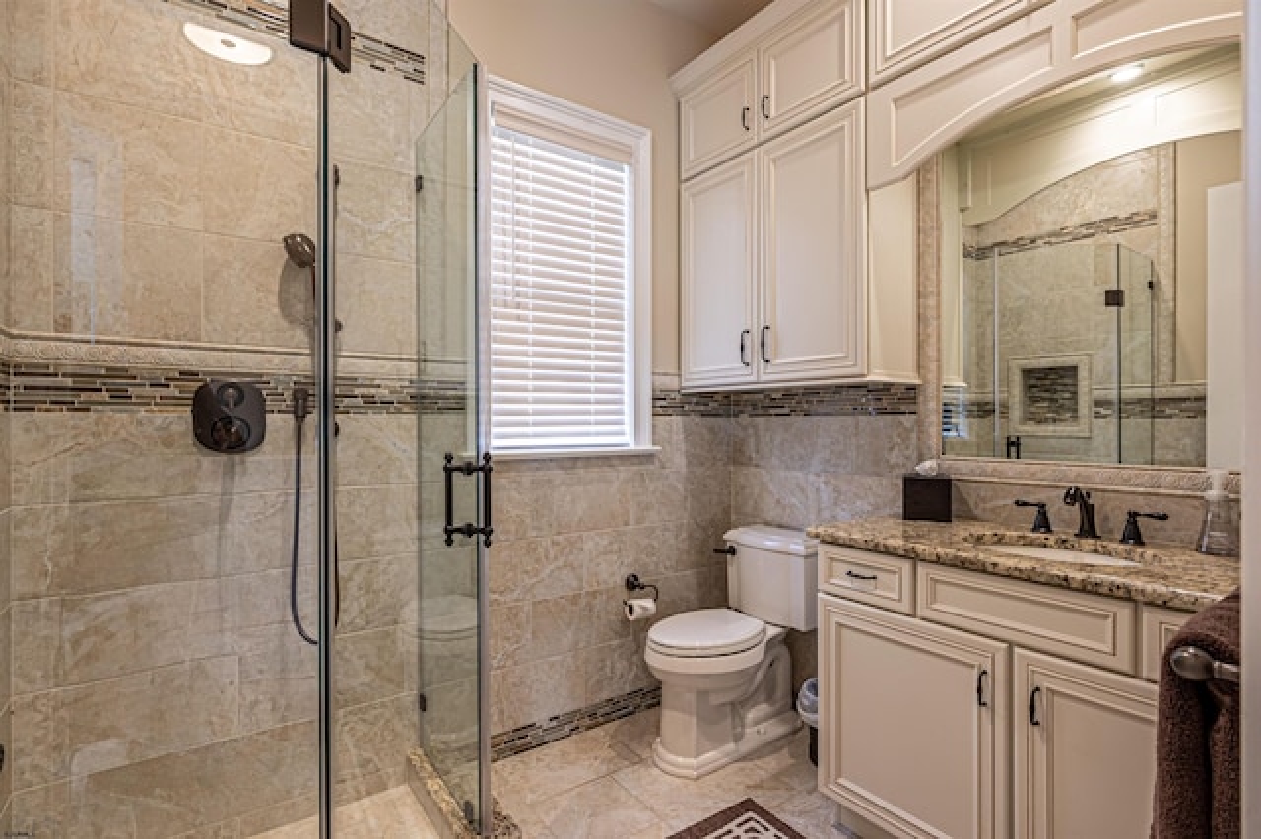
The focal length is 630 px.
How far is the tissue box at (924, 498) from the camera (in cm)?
213.7
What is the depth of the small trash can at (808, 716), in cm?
234.4
